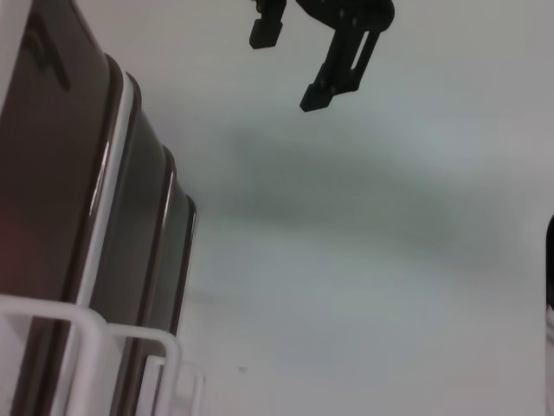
Checking: how far is the spot at pixel (383, 321) from the spot at pixel (457, 134)? Answer in millimetres. 169mm.
What's the camera's distance to the spot at pixel (489, 363)? Answer in millimetres. 411mm.
Estimate the camera's range to the spot at pixel (518, 48). Answer in millimetres. 469mm.
Estimate the camera's range to the spot at pixel (383, 321). Answer in millimetres. 415mm.
Estimate the distance from the camera to the spot at pixel (479, 329). Answer in millimetres. 416mm.
